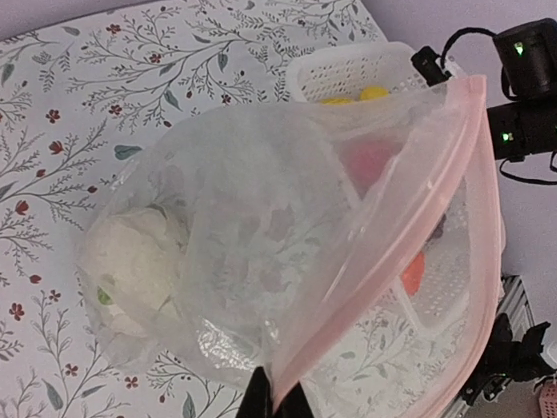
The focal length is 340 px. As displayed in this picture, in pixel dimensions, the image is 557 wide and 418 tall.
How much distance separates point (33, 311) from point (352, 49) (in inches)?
18.14

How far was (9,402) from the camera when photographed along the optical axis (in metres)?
0.227

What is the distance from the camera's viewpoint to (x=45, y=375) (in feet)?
0.830

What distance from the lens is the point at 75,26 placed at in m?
0.343

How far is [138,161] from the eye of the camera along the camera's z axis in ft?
1.128

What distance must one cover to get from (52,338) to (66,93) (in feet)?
0.877

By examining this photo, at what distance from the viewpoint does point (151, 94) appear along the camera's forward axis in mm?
370

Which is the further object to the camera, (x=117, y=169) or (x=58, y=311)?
(x=117, y=169)

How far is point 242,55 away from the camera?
1.442 ft

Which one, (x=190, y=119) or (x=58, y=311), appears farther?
(x=190, y=119)

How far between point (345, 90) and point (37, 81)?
0.405 meters

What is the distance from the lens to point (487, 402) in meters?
0.500

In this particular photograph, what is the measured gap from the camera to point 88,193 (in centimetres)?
31.6

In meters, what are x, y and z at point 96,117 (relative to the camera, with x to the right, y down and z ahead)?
(-0.204, -0.103, 0.336)

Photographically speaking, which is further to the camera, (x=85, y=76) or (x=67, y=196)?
(x=85, y=76)

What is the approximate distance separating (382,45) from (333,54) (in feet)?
0.348

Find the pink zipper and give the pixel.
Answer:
[408, 239]

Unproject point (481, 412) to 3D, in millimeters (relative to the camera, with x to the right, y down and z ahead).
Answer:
(386, 385, 488)
